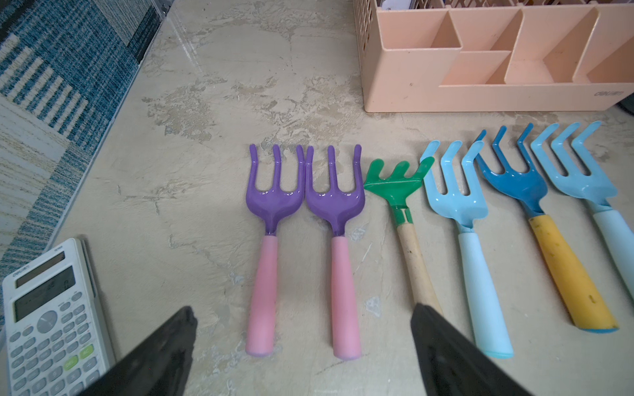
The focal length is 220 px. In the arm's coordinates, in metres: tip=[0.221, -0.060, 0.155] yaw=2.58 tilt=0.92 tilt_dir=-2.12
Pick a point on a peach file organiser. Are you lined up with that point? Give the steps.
Peach file organiser: pixel (555, 51)
Where the gripper would land, going straight down: (309, 311)
Error right in the picture ≈ 0.321 m
Error up in the picture ≈ 0.282 m
Picture right, in the arm's axes = (cos(yaw), sin(yaw)) = (cos(2.58), sin(2.58)) = (-0.846, 0.533)
Picture up, in the arm's axes = (-sin(yaw), cos(yaw)) = (-0.533, -0.846)
Move = error right × picture right + error up × picture up = 0.321 × (-0.846, 0.533) + 0.282 × (-0.533, -0.846) = (-0.422, -0.067) m
Goal = tip + move = (0.221, -0.060) + (-0.422, -0.067) = (-0.201, -0.127) m
Length of the move = √((-0.422)² + (-0.067)²) = 0.427 m
Lined up (within 0.02 m)? 0.427 ≥ 0.02, so no
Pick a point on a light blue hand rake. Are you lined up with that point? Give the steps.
Light blue hand rake: pixel (463, 208)
Where the gripper would land, going straight down: (309, 311)
Error right in the picture ≈ 0.180 m
Error up in the picture ≈ 0.101 m
Picture right, in the arm's axes = (cos(yaw), sin(yaw)) = (cos(2.58), sin(2.58)) = (-0.846, 0.533)
Picture up, in the arm's axes = (-sin(yaw), cos(yaw)) = (-0.533, -0.846)
Move = error right × picture right + error up × picture up = 0.180 × (-0.846, 0.533) + 0.101 × (-0.533, -0.846) = (-0.206, 0.010) m
Goal = tip + move = (0.221, -0.060) + (-0.206, 0.010) = (0.015, -0.050) m
Length of the move = √((-0.206)² + 0.010²) = 0.206 m
Lined up (within 0.02 m)? 0.206 ≥ 0.02, so no
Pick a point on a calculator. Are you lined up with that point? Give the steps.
Calculator: pixel (60, 353)
Where the gripper would land, going straight down: (309, 311)
Error right in the picture ≈ -0.231 m
Error up in the picture ≈ -0.033 m
Picture right, in the arm's axes = (cos(yaw), sin(yaw)) = (cos(2.58), sin(2.58)) = (-0.846, 0.533)
Picture up, in the arm's axes = (-sin(yaw), cos(yaw)) = (-0.533, -0.846)
Move = error right × picture right + error up × picture up = -0.231 × (-0.846, 0.533) + (-0.033) × (-0.533, -0.846) = (0.213, -0.095) m
Goal = tip + move = (0.221, -0.060) + (0.213, -0.095) = (0.434, -0.155) m
Length of the move = √(0.213² + (-0.095)²) = 0.233 m
Lined up (within 0.02 m)? 0.233 ≥ 0.02, so no
